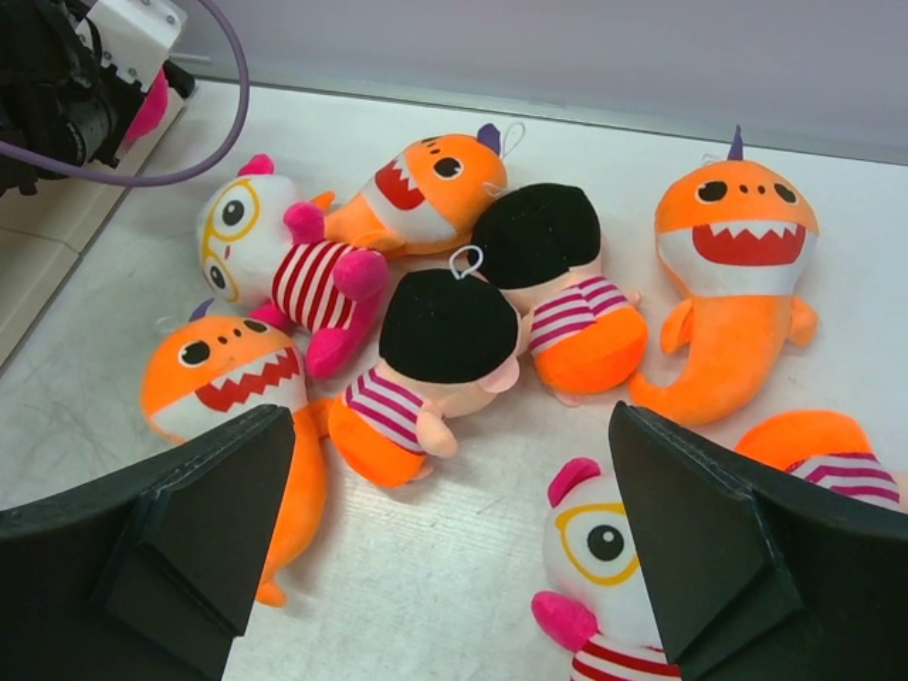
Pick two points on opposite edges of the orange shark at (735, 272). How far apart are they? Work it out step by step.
Physical size ≈ 19.7 cm
Edge pixels: (713, 420), (752, 162)
Apparent size = √((752 - 713)² + (420 - 162)²) = 261 px
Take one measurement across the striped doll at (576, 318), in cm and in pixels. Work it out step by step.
Physical size ≈ 17.2 cm
Edge pixels: (512, 193), (611, 387)
Apparent size = √((611 - 512)² + (387 - 193)²) = 218 px
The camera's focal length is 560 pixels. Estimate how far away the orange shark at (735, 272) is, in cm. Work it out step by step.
Depth = focal length · physical size / apparent size = 560 · 19.7 / 261 = 42.3 cm
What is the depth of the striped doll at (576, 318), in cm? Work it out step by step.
Depth = focal length · physical size / apparent size = 560 · 17.2 / 218 = 44.2 cm
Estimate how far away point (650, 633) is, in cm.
30.8
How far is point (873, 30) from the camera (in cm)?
45.7
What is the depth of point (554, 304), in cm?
42.0
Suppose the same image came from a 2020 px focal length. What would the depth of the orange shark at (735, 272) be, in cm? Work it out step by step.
Depth = focal length · physical size / apparent size = 2020 · 19.7 / 261 = 152.5 cm
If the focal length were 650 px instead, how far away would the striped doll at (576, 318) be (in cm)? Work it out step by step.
Depth = focal length · physical size / apparent size = 650 · 17.2 / 218 = 51.3 cm
